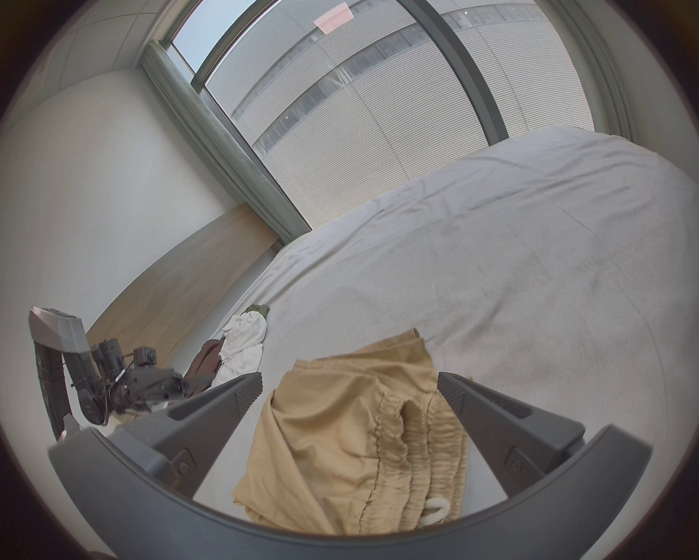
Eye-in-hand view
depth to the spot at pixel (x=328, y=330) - 35 centimetres
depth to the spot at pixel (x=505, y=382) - 13 centimetres
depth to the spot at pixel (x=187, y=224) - 93 centimetres
